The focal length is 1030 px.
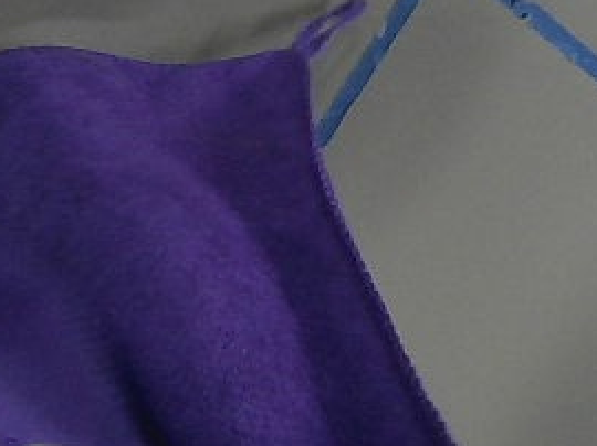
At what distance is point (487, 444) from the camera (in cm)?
57.3

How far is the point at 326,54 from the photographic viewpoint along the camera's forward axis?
0.41 m

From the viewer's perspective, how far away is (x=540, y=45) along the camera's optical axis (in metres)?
0.46

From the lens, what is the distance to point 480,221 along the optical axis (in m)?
0.49

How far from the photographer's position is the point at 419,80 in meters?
0.44

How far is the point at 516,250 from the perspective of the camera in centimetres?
51.5

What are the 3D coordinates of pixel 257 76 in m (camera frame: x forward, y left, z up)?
(0.388, 0.015, 0.055)

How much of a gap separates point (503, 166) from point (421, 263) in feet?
0.20

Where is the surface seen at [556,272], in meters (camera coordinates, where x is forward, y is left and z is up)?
(0.538, -0.136, -0.027)

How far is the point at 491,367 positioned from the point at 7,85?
310 millimetres

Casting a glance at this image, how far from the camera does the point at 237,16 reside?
15.08 inches

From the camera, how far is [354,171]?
442mm

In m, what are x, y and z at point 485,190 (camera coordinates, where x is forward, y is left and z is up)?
(0.486, -0.089, 0.015)

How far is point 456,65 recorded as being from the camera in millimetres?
443
